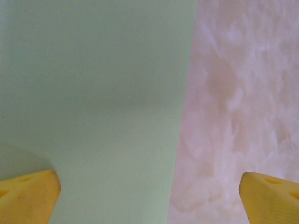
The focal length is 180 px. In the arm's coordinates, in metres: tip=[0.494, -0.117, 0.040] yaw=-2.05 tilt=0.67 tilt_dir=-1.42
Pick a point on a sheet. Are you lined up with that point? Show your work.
Sheet: at (93, 102)
Spot straight below the gripper: (126, 165)
Error right in the image ~ -0.020 m
Error up in the image ~ 0.039 m
Image right, in the arm's axes = (cos(yaw), sin(yaw)) = (cos(-2.05), sin(-2.05)) = (-0.461, -0.887)
Image up, in the arm's axes = (-sin(yaw), cos(yaw)) = (0.887, -0.461)
Move = error right * image right + error up * image up = -0.020 * (-0.461, -0.887) + 0.039 * (0.887, -0.461) = (0.044, 0.000) m
Target = tip + move = (0.494, -0.117) + (0.044, 0.000) = (0.538, -0.117) m
Distance to move = sqrt(0.044**2 + 0.000**2) = 0.044 m
Lined up (within 0.02 m)? 0.044 >= 0.02, so no
